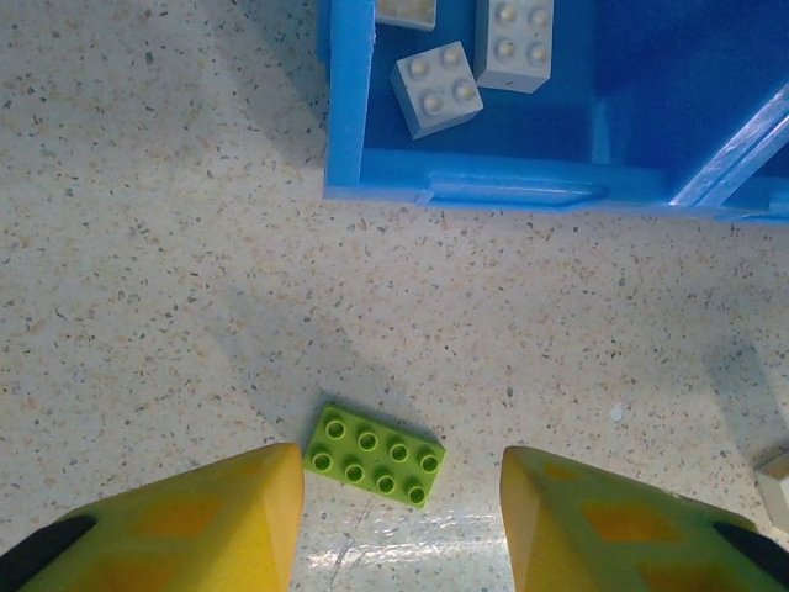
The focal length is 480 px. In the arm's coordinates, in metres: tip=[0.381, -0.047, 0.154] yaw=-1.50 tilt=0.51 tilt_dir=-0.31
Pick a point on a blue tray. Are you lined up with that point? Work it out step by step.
Blue tray: at (661, 110)
Spot straight below the gripper: (342, 366)
Offset right in the image ~ 0.123 m
Offset up in the image ~ 0.109 m
Image right, in the arm's axes = (cos(yaw), sin(yaw)) = (cos(-1.50), sin(-1.50)) = (0.071, -0.997)
Image up, in the arm's axes = (-sin(yaw), cos(yaw)) = (0.997, 0.071)
Move = offset right * image right + offset up * image up = 0.123 * (0.071, -0.997) + 0.109 * (0.997, 0.071) = (0.117, -0.115) m
New position = tip + move = (0.381, -0.047) + (0.117, -0.115) = (0.498, -0.162) m
Distance to move = sqrt(0.117**2 + (-0.115)**2) = 0.164 m
Lined up (within 0.02 m)? 0.164 >= 0.02, so no
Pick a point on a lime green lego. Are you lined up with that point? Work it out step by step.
Lime green lego: at (358, 450)
Spot straight below the gripper: (342, 366)
Offset right in the image ~ 0.006 m
Offset up in the image ~ -0.039 m
Image right, in the arm's axes = (cos(yaw), sin(yaw)) = (cos(-1.50), sin(-1.50)) = (0.071, -0.997)
Image up, in the arm's axes = (-sin(yaw), cos(yaw)) = (0.997, 0.071)
Move = offset right * image right + offset up * image up = 0.006 * (0.071, -0.997) + (-0.039) * (0.997, 0.071) = (-0.038, -0.009) m
New position = tip + move = (0.381, -0.047) + (-0.038, -0.009) = (0.343, -0.056) m
Distance to move = sqrt((-0.038)**2 + (-0.009)**2) = 0.039 m
Lined up (within 0.02 m)? 0.039 >= 0.02, so no
